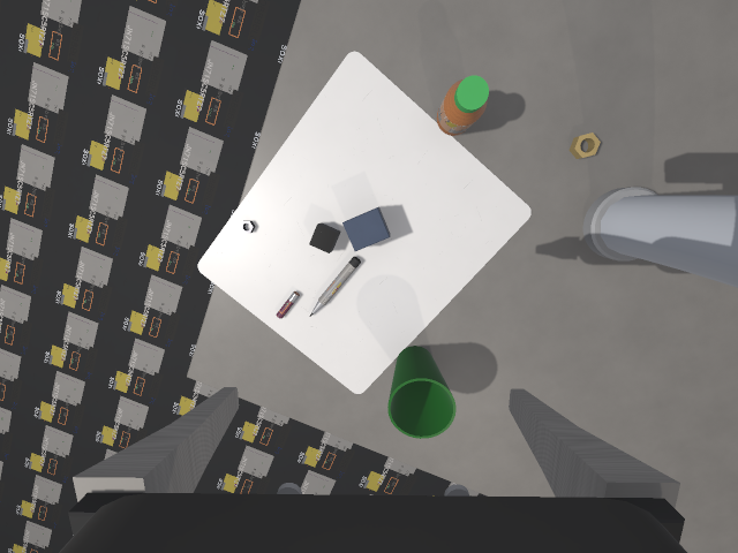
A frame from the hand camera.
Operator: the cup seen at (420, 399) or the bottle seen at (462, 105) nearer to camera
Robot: The bottle
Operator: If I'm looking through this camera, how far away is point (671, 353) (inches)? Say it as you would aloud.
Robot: Eighteen inches
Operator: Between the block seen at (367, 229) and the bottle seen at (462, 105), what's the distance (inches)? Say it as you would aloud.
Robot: Six inches
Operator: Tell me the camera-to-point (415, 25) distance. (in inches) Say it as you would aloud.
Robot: Sixteen inches
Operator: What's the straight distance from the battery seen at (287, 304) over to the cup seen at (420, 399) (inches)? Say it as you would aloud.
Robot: Nine inches
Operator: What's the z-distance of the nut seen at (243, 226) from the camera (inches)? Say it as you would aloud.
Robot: Eighteen inches
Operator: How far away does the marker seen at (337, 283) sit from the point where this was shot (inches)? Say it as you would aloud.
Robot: Eighteen inches
